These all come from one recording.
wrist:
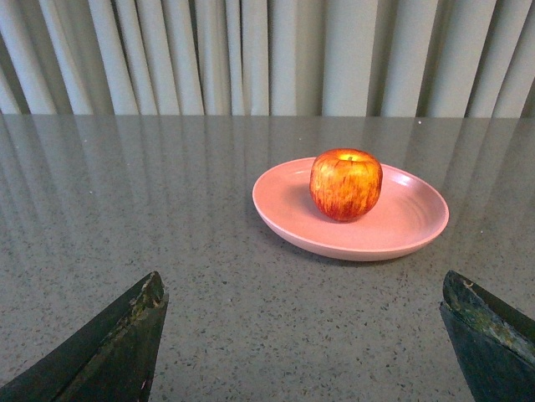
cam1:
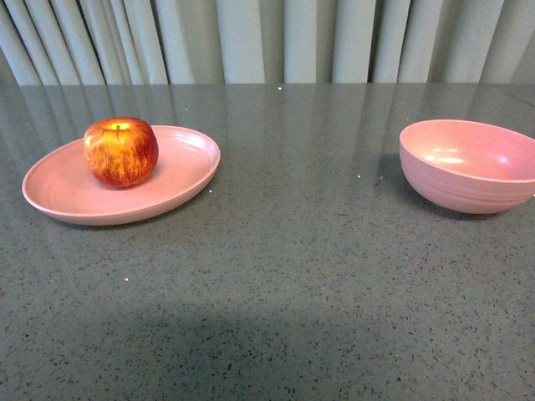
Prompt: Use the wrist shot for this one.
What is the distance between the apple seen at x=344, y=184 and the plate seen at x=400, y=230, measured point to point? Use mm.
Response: 78 mm

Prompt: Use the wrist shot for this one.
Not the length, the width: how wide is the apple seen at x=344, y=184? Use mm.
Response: 67 mm

